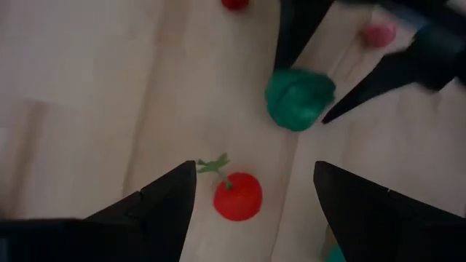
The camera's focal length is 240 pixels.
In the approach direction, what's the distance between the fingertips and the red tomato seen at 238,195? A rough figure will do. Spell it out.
five centimetres

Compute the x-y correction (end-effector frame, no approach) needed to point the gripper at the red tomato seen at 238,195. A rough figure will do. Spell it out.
one centimetre left, then five centimetres down

